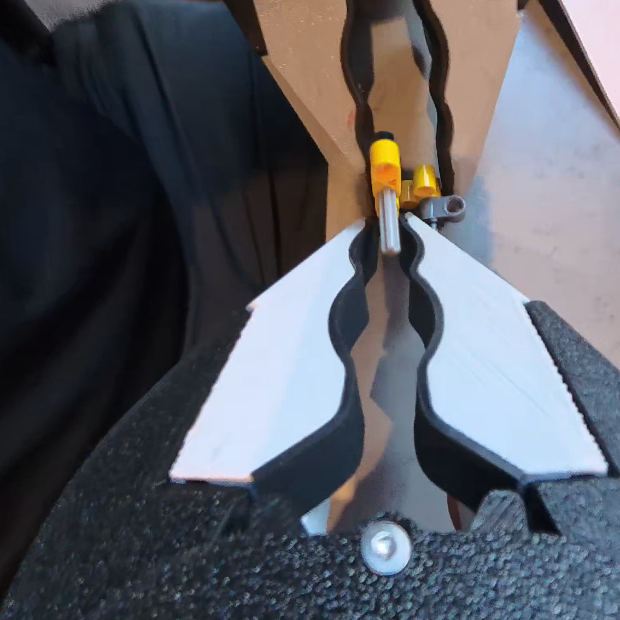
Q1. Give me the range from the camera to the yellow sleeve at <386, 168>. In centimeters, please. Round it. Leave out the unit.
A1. 12

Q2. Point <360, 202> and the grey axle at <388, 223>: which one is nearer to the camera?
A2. grey axle at <388, 223>

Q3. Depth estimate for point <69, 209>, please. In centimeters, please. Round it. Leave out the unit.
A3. 22

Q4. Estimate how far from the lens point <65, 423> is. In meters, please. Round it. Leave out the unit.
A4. 0.23

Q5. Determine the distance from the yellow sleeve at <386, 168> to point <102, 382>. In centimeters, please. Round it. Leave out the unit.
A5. 18

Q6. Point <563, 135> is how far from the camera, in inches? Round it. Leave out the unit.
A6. 6

